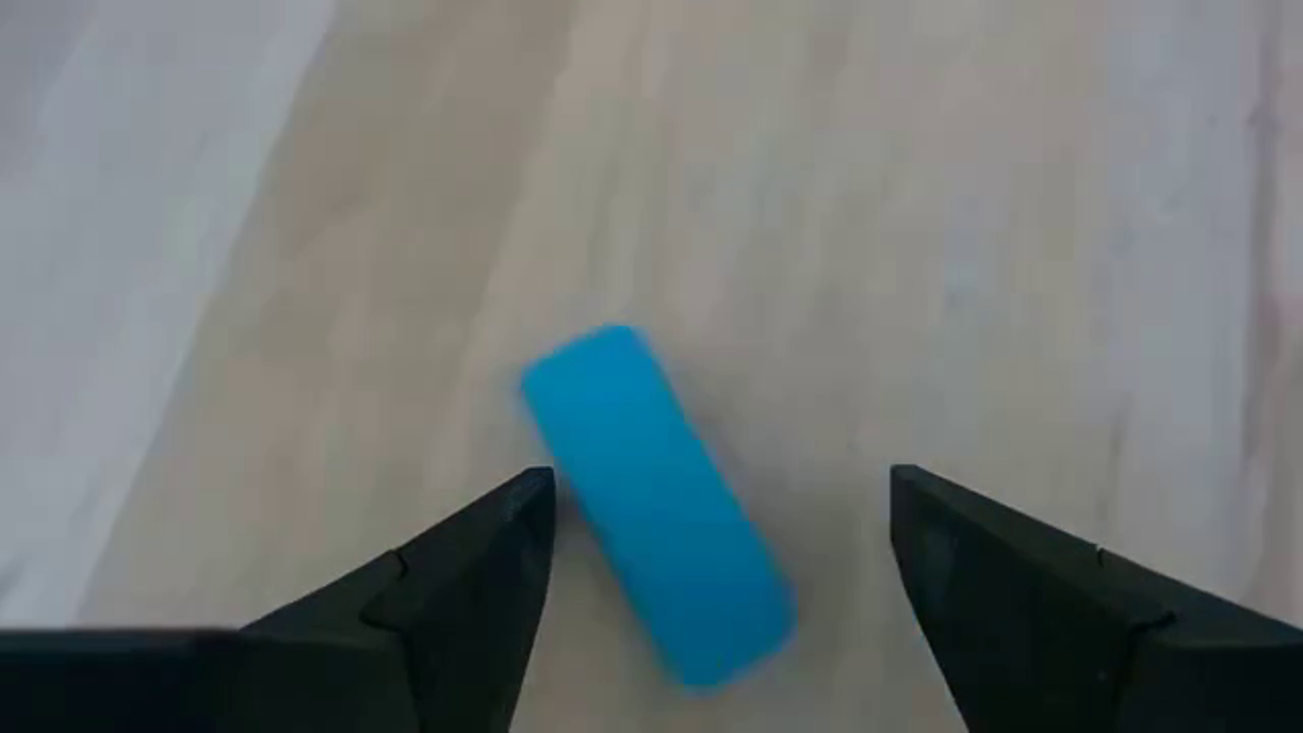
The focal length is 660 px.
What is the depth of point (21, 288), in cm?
11.7
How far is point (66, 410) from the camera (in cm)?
11.2
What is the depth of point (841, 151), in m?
0.13
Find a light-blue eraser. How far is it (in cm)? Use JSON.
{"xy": [707, 589], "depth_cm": 9.8}
